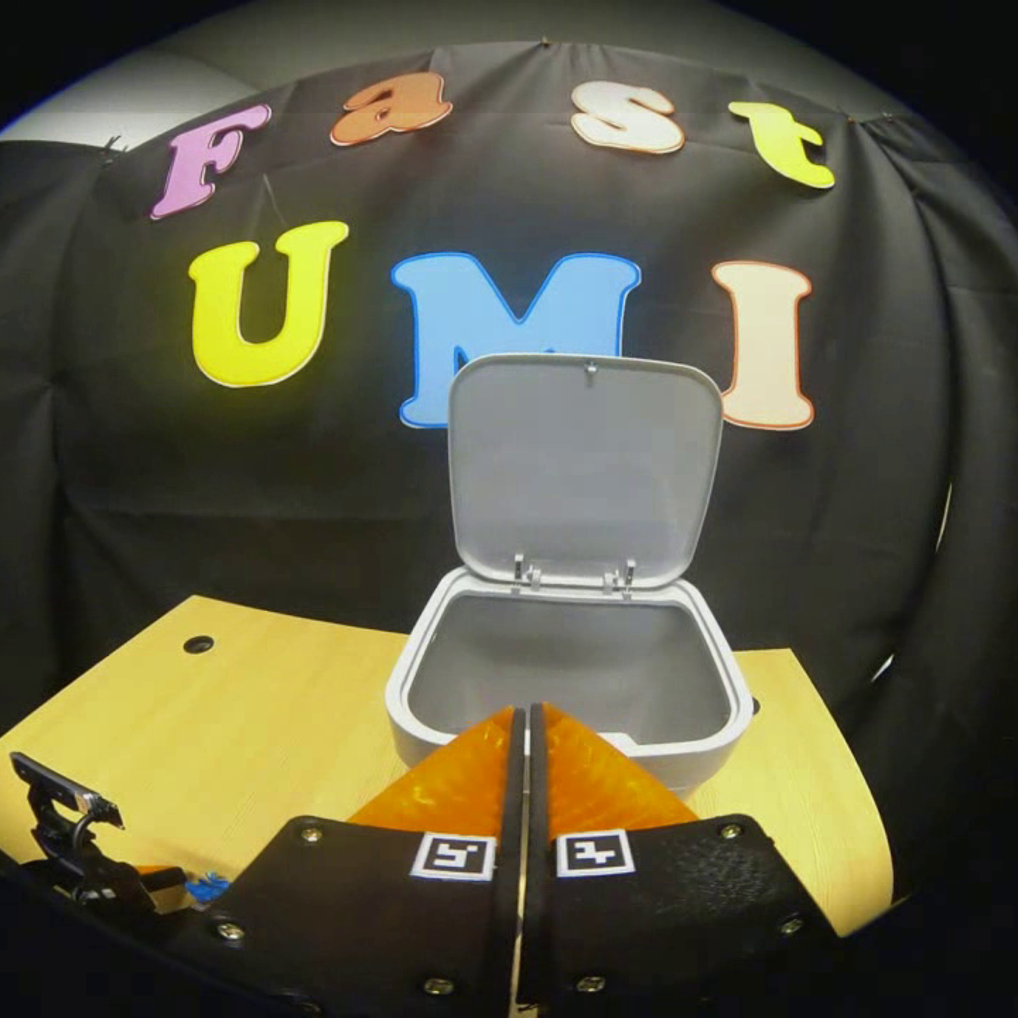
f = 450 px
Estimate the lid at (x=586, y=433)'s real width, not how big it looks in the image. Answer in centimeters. 19.3
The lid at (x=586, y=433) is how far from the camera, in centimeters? 30.1
